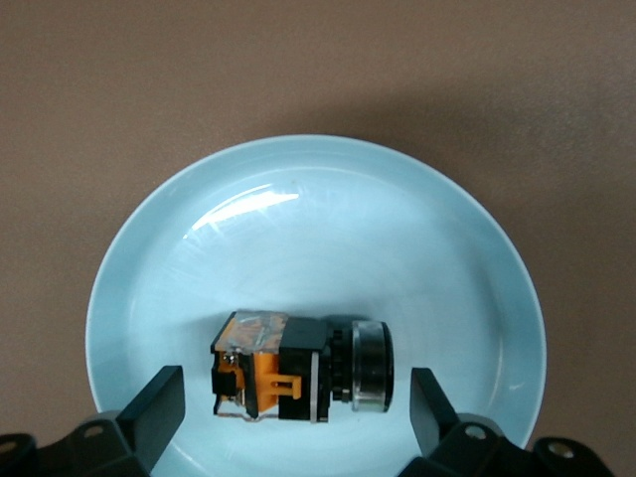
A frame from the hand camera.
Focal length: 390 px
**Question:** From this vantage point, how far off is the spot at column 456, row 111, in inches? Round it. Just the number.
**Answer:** 6

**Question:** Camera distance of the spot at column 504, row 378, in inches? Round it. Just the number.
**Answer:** 6

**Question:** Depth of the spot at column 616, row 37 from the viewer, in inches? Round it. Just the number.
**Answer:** 6

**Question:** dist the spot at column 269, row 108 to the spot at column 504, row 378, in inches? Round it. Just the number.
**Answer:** 6

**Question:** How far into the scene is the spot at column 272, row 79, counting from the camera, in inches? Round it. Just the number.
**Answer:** 6

